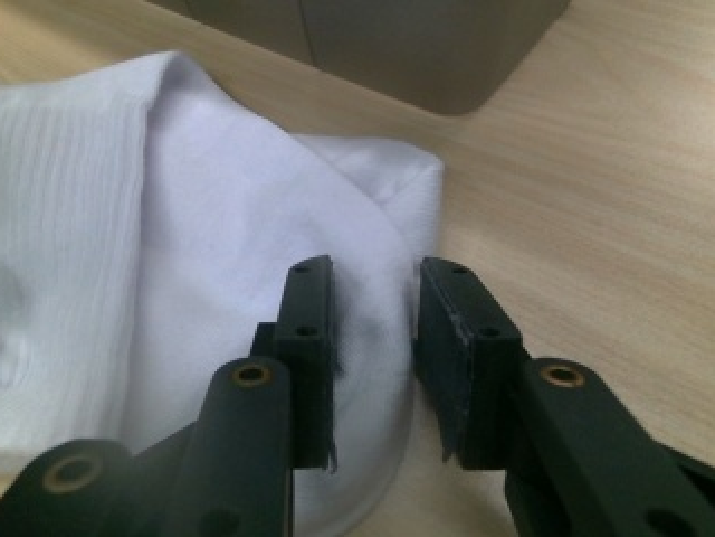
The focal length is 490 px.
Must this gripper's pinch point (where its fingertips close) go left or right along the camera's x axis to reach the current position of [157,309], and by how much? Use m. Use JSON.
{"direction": "left", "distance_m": 0.046}

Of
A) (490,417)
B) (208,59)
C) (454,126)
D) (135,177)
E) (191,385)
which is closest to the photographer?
(490,417)

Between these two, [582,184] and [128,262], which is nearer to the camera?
[128,262]

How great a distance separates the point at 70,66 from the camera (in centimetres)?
17.9

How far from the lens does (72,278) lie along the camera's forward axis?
0.343 feet

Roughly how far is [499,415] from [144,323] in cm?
7.2

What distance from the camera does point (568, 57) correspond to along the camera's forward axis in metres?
0.156

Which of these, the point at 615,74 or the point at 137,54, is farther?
the point at 137,54

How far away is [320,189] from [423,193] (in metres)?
0.023

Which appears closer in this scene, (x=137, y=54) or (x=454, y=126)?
(x=454, y=126)

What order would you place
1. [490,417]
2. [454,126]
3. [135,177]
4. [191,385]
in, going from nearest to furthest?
[490,417]
[191,385]
[135,177]
[454,126]

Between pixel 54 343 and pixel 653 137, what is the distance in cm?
15.9

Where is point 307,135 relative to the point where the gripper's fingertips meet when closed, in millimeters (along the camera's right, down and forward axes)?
(-18, -45, 26)

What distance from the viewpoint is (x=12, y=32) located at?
19.4 centimetres

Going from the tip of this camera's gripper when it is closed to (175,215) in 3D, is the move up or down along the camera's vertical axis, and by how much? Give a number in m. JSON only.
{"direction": "up", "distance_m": 0.019}

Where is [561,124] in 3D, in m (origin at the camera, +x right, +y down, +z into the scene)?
(0.059, -0.042, 0.142)

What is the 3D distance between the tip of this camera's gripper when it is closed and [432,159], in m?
0.035

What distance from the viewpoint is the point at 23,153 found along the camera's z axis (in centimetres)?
12.6

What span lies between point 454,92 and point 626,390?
0.086 metres

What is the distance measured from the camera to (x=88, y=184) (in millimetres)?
119

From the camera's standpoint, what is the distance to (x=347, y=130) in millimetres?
149

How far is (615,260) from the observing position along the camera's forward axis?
120 mm

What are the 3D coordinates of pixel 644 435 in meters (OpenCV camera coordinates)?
(0.032, 0.019, 0.056)

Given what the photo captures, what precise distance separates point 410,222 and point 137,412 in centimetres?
6.7

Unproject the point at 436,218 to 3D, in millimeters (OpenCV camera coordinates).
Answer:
(18, -12, 115)

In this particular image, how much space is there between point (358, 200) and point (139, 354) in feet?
0.182

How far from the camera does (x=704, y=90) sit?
0.145 m
